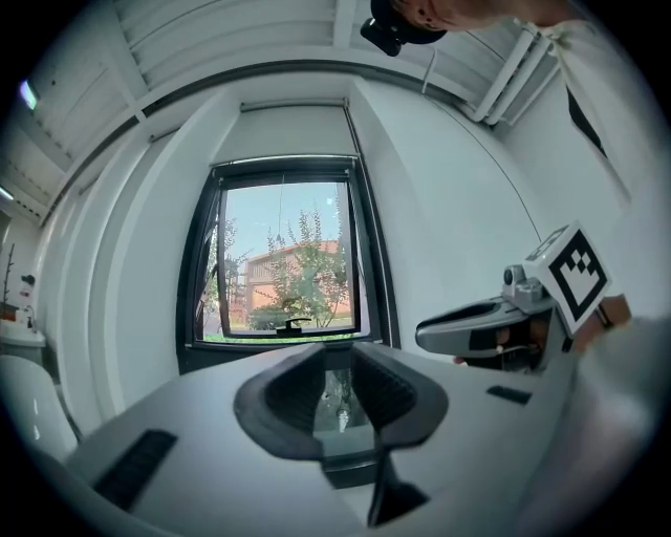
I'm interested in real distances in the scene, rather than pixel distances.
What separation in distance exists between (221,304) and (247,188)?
0.620 metres

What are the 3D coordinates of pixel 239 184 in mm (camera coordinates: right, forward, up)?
(-493, 681, 424)

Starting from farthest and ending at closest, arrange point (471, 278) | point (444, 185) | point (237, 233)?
point (237, 233) > point (444, 185) > point (471, 278)

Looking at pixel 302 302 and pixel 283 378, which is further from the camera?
pixel 302 302

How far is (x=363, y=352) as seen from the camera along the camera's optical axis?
9.6 cm

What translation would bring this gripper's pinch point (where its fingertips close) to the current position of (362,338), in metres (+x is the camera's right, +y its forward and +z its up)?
(0.082, 0.402, -0.193)

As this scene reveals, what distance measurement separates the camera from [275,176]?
0.672 meters

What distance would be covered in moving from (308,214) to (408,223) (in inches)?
20.38

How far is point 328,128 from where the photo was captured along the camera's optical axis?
0.724m

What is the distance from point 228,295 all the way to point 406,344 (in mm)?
788

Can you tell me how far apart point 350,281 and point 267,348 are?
45.8 centimetres

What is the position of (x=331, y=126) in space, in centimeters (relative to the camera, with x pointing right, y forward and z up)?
(-2.4, 73.4, 81.2)

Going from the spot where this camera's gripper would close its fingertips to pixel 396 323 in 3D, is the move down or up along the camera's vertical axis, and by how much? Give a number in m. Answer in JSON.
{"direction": "down", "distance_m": 0.133}

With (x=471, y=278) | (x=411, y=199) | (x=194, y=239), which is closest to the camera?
(x=471, y=278)

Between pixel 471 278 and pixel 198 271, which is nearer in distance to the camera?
pixel 471 278

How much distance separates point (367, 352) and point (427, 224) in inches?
14.02

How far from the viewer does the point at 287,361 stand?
75mm

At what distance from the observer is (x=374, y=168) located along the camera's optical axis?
58.4cm

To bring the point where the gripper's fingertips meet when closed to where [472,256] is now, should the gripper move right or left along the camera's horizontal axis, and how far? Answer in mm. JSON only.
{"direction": "right", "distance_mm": 262}

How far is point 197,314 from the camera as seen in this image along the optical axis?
50.2 centimetres

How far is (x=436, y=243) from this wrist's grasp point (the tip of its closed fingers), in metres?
0.325

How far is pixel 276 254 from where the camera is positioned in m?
0.731

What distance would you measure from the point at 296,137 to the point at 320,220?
0.464 meters

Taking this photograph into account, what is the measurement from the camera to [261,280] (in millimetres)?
711

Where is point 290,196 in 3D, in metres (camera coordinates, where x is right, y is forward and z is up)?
(-0.234, 0.767, 0.366)

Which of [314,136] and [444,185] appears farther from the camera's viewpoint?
[314,136]

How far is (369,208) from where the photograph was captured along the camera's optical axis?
23.81 inches
